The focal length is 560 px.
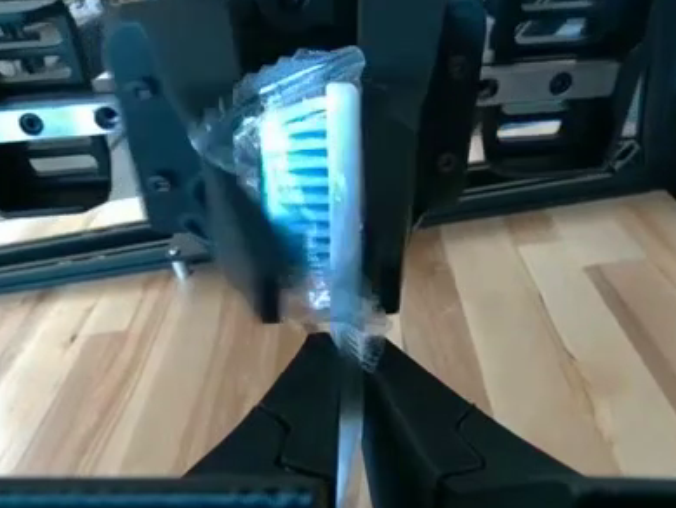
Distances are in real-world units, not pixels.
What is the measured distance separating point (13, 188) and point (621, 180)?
450 mm

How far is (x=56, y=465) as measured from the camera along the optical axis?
334 mm

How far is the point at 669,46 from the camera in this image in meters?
0.41

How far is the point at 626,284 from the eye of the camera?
388mm

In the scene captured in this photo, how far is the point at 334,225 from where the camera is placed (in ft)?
0.30

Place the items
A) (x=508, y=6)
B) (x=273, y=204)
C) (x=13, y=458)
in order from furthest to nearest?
(x=13, y=458), (x=508, y=6), (x=273, y=204)

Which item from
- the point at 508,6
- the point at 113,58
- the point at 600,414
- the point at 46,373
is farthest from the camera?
the point at 46,373

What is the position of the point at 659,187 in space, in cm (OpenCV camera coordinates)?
(25.5, -5.3, 47.0)

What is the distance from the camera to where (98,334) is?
448mm

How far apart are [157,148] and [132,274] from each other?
41.1 centimetres

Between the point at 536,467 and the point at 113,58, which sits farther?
the point at 113,58

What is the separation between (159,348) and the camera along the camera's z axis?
16.47 inches

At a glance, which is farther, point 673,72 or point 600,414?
point 673,72

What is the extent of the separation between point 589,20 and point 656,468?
21.6 centimetres

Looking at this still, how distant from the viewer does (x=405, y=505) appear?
2.78 inches

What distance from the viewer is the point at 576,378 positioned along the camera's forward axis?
327 mm

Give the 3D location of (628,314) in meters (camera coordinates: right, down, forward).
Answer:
(0.180, 0.038, 0.363)

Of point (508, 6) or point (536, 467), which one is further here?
point (508, 6)

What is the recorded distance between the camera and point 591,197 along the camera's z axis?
482 mm

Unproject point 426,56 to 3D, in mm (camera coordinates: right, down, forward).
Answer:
(19, -44, 129)

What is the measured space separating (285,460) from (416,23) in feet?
0.34

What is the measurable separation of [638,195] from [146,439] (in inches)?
16.52

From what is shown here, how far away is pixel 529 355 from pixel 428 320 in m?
0.07
